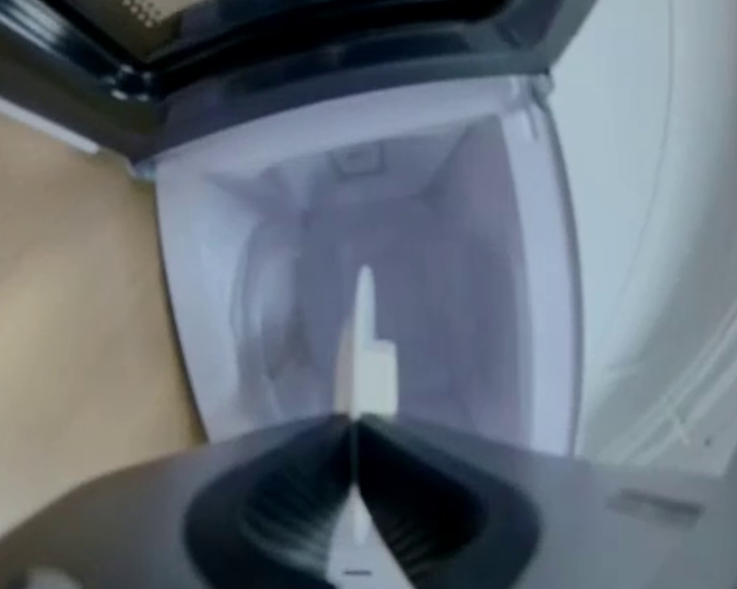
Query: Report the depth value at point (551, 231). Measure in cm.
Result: 13.4 centimeters
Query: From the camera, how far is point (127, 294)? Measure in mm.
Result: 130 millimeters
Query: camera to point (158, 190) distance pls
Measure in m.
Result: 0.142 meters
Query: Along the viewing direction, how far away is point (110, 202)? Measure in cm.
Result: 11.9 centimeters
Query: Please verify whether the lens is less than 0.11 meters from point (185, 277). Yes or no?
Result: no
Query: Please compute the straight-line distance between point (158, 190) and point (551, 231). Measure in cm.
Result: 22.3 centimeters
